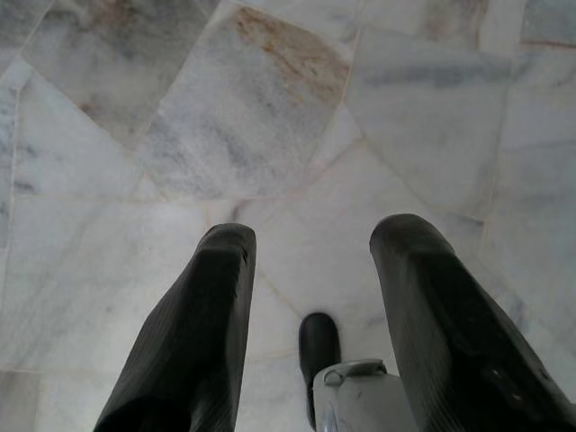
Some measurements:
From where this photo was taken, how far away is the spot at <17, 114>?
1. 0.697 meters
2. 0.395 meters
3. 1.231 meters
1

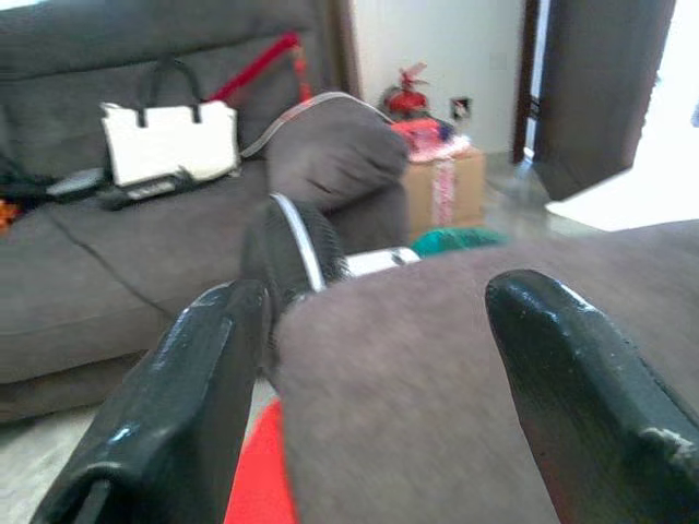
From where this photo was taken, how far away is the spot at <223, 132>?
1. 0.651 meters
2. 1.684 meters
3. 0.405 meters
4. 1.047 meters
4

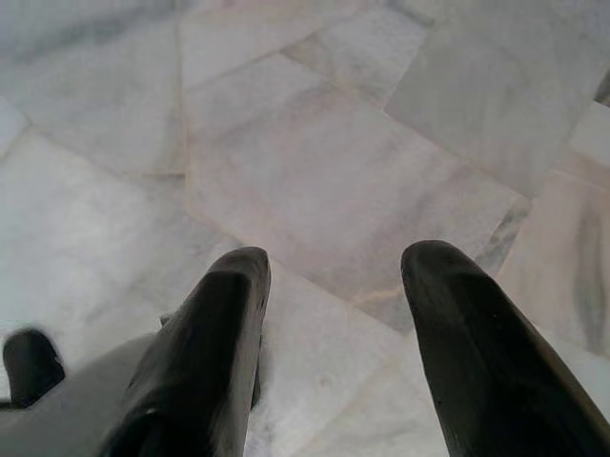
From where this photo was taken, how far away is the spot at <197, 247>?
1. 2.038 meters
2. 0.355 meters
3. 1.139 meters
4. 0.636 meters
4

